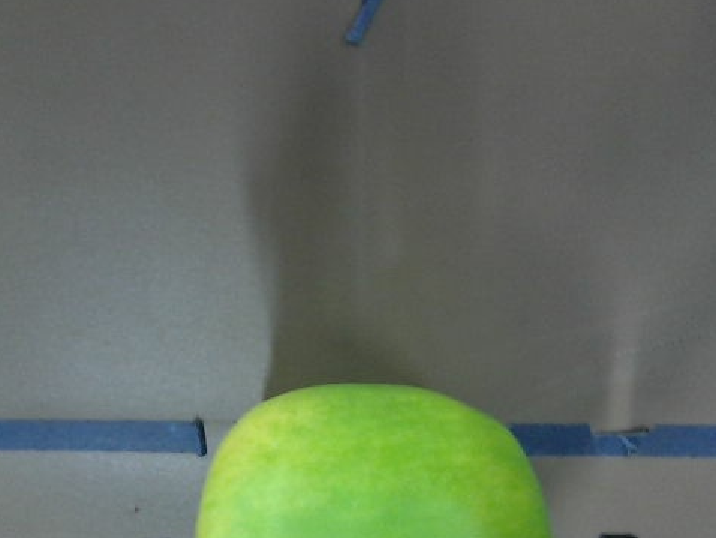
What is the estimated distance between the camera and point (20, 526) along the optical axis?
0.638ft

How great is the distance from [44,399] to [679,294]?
6.36 inches

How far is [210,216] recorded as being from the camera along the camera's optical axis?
0.533 ft

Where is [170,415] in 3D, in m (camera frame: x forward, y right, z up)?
(0.181, -0.050, -0.039)

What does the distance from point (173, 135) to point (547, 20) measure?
0.273 ft

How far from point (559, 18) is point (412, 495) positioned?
10.0 cm

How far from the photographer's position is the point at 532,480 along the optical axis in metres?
0.151

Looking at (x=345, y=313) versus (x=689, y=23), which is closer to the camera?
(x=689, y=23)

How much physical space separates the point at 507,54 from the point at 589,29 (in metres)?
0.017

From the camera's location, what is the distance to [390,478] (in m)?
0.129

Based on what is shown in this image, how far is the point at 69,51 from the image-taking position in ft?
0.497

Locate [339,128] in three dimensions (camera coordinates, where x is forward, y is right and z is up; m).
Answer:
(0.155, -0.004, 0.031)

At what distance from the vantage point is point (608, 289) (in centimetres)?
16.6

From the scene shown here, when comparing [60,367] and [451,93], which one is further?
[60,367]

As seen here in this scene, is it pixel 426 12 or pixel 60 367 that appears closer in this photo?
pixel 426 12

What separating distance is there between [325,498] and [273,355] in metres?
0.053

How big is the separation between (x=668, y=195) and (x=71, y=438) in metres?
0.161

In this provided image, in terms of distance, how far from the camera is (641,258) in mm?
163

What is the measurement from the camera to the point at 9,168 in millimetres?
160

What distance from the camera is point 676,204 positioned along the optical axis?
159 millimetres

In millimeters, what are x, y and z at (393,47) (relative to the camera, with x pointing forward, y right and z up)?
(149, 7, 46)
